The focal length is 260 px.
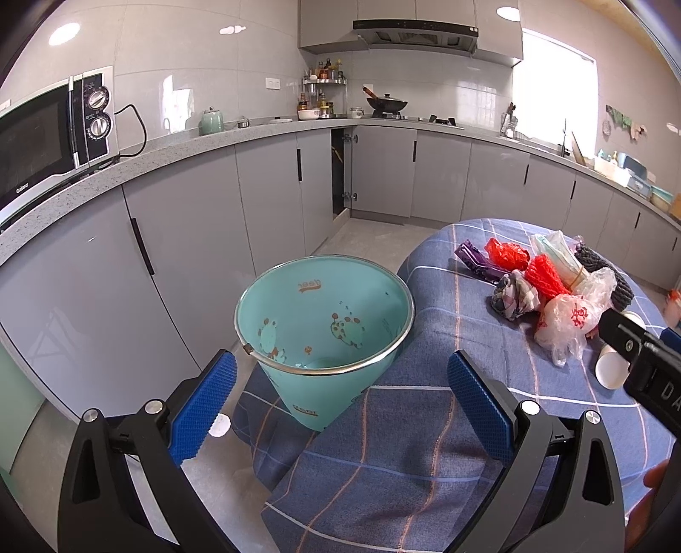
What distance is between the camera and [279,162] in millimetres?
933

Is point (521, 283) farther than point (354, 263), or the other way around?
point (354, 263)

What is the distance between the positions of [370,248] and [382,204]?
44.8cm

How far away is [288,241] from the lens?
1.17 m

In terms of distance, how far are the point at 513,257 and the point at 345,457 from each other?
13.33 inches

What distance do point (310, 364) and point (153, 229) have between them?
478mm

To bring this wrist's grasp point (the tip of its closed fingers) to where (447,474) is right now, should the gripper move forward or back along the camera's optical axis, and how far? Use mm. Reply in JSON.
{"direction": "forward", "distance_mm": 35}

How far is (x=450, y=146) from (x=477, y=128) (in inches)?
25.20

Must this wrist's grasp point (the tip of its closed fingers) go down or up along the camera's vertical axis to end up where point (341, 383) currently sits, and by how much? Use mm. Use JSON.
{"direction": "down", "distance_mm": 73}

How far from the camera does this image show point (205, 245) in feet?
2.26

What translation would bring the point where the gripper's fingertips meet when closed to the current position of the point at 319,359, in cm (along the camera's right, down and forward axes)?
(-4.2, 12.4, 37.6)

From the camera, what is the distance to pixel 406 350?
25.4cm

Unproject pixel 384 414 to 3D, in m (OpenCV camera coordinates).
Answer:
(0.044, 0.134, 0.236)

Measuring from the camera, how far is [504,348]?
225mm

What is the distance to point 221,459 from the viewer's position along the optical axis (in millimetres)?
608

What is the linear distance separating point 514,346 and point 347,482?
223 mm

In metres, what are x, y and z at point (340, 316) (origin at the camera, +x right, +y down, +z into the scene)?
(-0.001, 0.065, 0.466)

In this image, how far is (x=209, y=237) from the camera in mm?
695

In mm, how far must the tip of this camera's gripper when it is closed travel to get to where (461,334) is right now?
167

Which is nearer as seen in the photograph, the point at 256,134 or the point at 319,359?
the point at 319,359

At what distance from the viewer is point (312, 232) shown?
139.6cm

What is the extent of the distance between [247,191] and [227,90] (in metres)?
0.93

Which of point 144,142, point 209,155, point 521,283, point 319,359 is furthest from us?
point 144,142

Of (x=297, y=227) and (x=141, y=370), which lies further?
(x=297, y=227)

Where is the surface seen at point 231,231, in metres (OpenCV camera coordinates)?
(-0.351, -0.157, 0.783)

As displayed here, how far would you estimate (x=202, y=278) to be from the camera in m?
0.70

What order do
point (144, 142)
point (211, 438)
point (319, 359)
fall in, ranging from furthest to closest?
1. point (144, 142)
2. point (211, 438)
3. point (319, 359)
